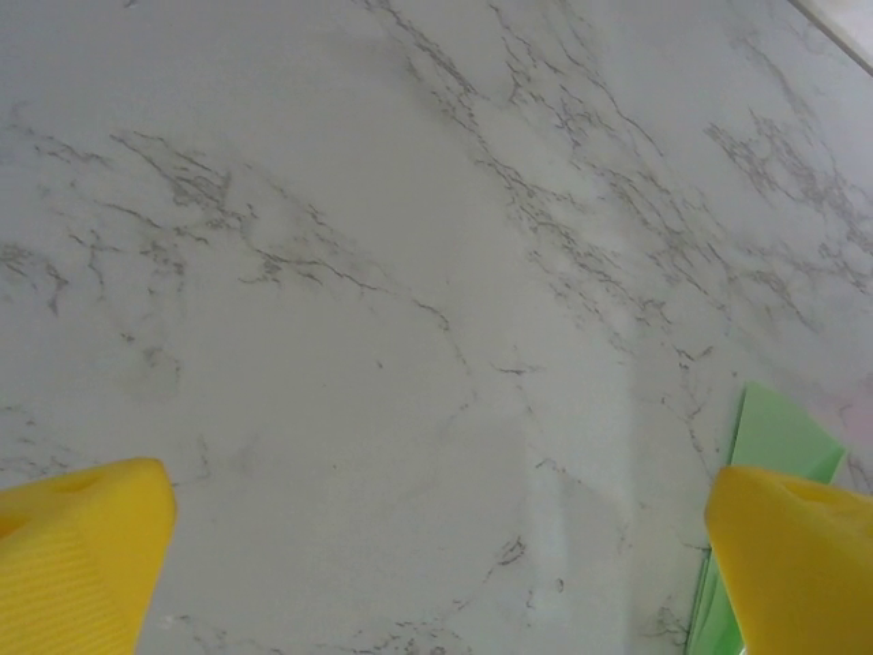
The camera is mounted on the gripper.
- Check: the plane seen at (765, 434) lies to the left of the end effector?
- No
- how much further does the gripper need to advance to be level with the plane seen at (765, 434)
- 156 millimetres
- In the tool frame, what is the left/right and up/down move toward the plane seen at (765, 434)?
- Right by 177 millimetres and down by 121 millimetres
